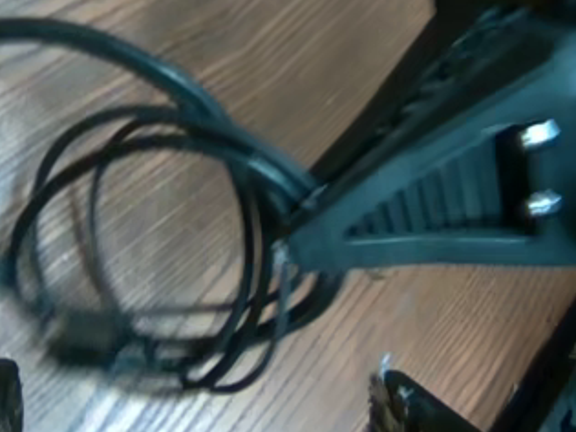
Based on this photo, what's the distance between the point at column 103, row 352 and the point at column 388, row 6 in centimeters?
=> 24.2cm
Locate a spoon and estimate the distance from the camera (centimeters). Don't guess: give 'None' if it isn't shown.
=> None
